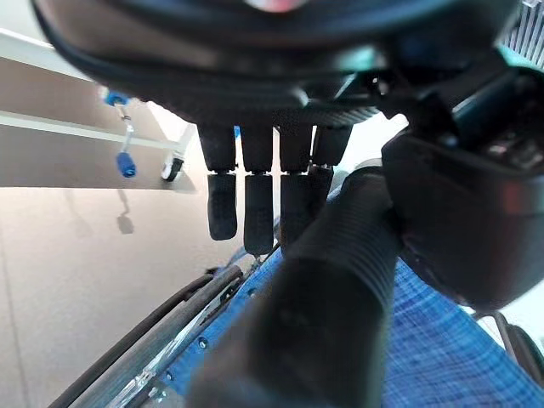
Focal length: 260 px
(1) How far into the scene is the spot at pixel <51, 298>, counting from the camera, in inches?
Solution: 22.4 in
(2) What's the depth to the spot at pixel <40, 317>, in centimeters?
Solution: 53.6 cm
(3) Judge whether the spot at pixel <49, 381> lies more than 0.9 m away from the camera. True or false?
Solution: false
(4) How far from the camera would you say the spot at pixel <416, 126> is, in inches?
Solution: 2.4 in
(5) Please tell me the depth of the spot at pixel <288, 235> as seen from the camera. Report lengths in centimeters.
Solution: 12.0 cm
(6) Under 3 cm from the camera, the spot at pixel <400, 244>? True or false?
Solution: false
